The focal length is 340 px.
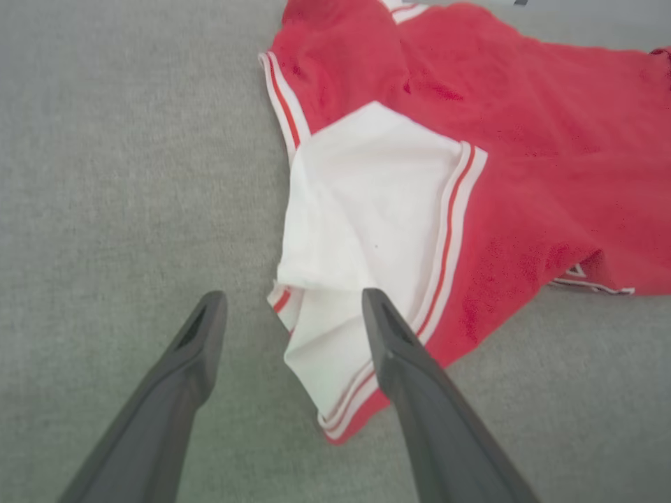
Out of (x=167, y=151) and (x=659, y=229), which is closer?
(x=167, y=151)

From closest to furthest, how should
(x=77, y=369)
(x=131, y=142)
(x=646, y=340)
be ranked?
(x=77, y=369), (x=131, y=142), (x=646, y=340)

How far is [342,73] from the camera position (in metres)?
0.192

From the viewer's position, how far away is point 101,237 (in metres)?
0.153

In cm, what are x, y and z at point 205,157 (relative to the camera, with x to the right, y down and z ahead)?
(-7.1, -5.2, 18.0)

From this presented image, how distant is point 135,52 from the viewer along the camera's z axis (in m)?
0.202

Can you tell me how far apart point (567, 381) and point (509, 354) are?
36 millimetres

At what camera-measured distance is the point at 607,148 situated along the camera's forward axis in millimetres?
242

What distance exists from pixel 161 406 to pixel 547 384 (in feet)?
0.626

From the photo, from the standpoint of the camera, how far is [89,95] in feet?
0.592

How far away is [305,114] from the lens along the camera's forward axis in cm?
19.0

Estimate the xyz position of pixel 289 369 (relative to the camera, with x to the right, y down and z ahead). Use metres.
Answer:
(-0.021, 0.052, 0.153)

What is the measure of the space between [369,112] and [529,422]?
0.172 metres

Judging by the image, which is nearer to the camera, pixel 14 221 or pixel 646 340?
pixel 14 221

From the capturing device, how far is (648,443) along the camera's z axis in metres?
0.197

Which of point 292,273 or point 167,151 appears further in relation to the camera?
point 167,151

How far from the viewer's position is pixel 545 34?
1.044 ft

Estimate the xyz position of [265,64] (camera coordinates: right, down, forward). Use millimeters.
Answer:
(-44, -117, 205)

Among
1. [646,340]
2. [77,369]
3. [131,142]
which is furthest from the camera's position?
[646,340]

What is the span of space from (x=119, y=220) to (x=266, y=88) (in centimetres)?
12.0

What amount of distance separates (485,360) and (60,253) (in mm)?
212

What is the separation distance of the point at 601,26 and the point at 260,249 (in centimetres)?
44.3

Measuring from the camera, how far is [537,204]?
184mm
